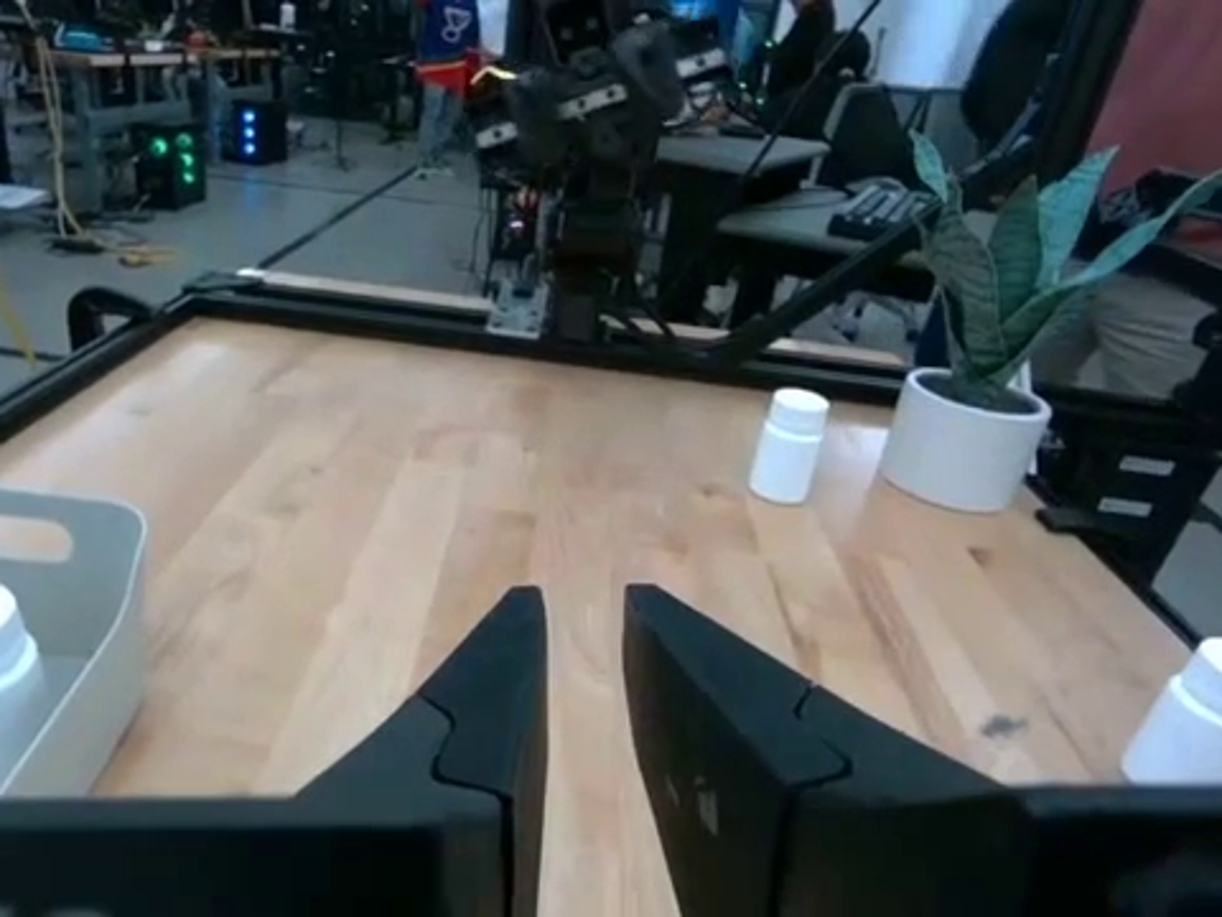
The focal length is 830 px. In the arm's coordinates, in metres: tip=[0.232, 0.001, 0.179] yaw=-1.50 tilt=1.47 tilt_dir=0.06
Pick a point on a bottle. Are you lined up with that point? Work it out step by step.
Bottle: at (1215, 734)
Spot straight below the gripper: below the image
Offset right in the image ≈ 0.298 m
Offset up in the image ≈ 0.163 m
Image right, in the arm's axes = (cos(yaw), sin(yaw)) = (cos(-1.50), sin(-1.50)) = (0.071, -0.997)
Image up, in the arm's axes = (-sin(yaw), cos(yaw)) = (0.997, 0.071)
Move = offset right × image right + offset up × image up = 0.298 × (0.071, -0.997) + 0.163 × (0.997, 0.071) = (0.184, -0.286) m
Goal = tip + move = (0.232, 0.001) + (0.184, -0.286) = (0.416, -0.285) m
Length of the move = √(0.184² + (-0.286)²) = 0.340 m
Lined up (within 0.02 m)? 0.340 ≥ 0.02, so no
